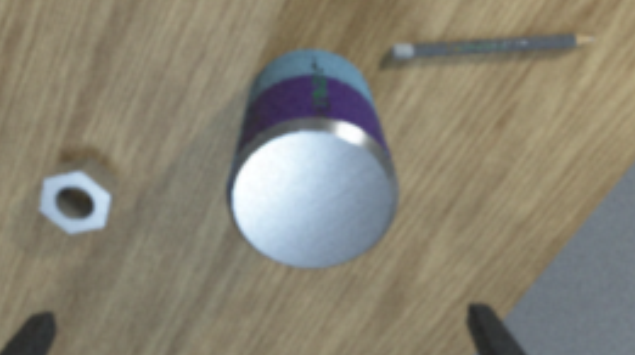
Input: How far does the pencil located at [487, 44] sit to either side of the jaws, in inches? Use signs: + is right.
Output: 4.6
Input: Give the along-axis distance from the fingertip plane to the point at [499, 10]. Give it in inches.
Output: 8.3
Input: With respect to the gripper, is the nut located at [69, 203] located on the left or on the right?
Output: left
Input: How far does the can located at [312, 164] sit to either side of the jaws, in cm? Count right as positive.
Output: 1.6
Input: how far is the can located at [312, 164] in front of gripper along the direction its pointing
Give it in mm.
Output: 104
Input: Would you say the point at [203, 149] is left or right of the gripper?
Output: left
